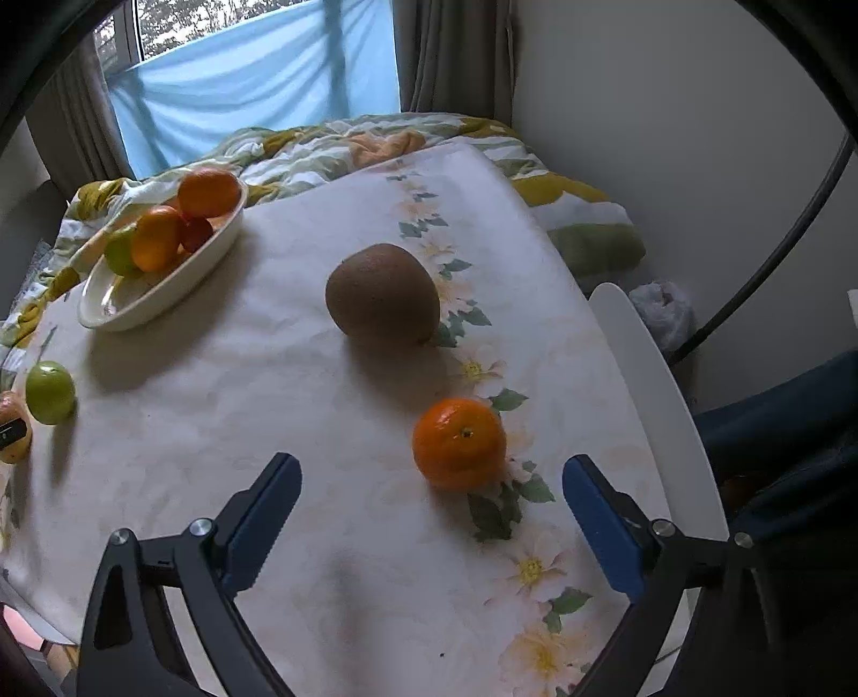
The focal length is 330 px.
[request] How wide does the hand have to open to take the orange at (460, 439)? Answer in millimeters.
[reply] About 36mm.
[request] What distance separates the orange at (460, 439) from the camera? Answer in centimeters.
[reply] About 11.6cm.
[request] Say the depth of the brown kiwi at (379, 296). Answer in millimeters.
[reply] About 148mm.
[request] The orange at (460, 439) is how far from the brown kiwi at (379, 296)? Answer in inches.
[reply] About 2.9in.
